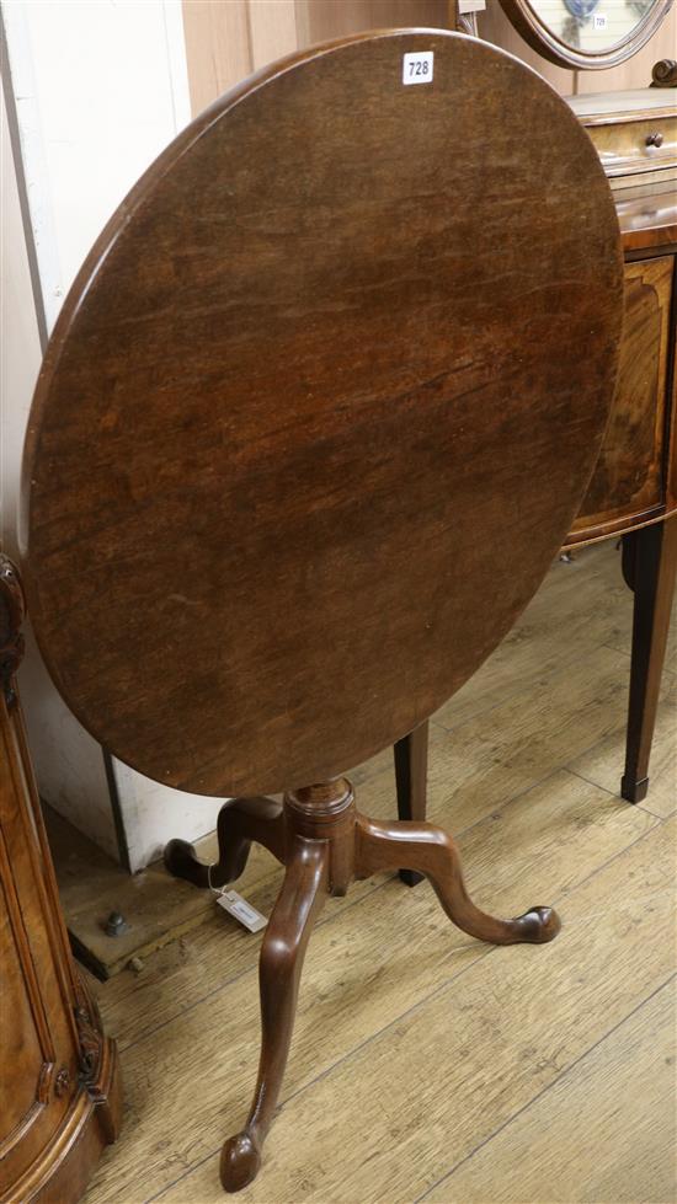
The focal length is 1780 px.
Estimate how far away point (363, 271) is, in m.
1.58
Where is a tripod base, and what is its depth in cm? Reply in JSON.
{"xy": [305, 886], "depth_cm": 194.6}
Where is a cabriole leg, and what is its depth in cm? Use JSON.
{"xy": [280, 999], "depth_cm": 190.2}
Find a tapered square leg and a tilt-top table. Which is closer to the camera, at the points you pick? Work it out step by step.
Tapered square leg: at (411, 784), depth ~ 223.7 cm
Tilt-top table: at (318, 453), depth ~ 162.5 cm
Compare the depths: 162.5 < 223.7
Closer: tilt-top table
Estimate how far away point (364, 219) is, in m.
1.56
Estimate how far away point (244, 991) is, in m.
2.11
